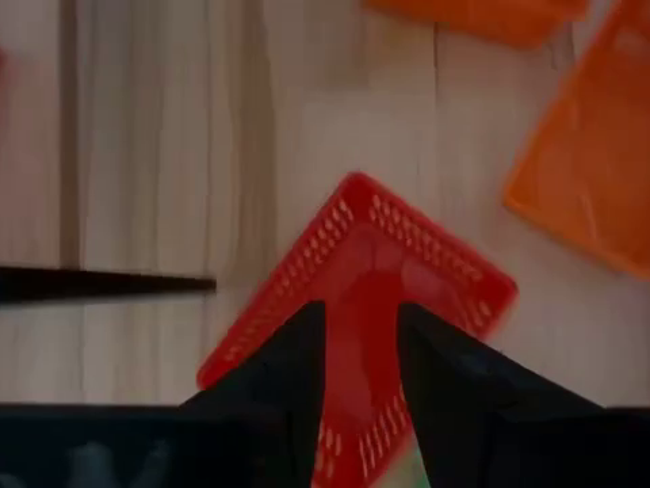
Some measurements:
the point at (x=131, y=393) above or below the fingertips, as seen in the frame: Below.
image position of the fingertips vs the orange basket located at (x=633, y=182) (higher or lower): Lower.
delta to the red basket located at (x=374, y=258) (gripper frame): Right: 2.0 cm, down: 5.0 cm and forward: 17.6 cm.
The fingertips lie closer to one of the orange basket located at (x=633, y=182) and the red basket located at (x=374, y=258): the red basket.
